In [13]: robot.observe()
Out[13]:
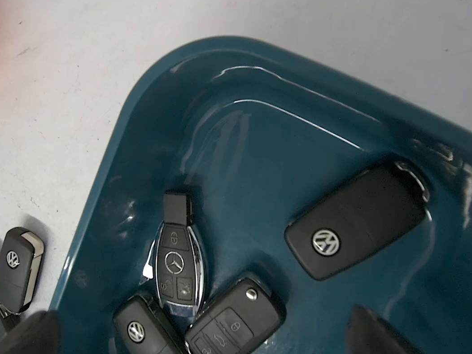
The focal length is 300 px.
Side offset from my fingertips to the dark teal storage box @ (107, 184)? left: 45 mm
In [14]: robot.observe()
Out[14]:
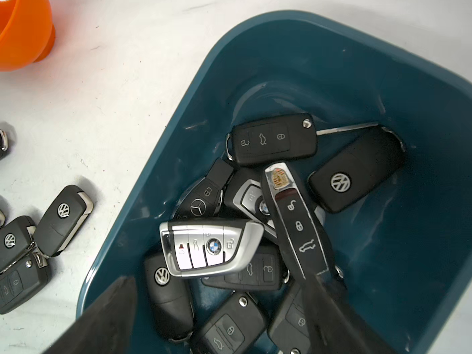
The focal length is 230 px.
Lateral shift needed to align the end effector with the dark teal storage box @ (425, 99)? right: 117 mm
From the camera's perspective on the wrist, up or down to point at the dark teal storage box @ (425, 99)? up
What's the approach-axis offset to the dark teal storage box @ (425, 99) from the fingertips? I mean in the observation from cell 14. 65 mm
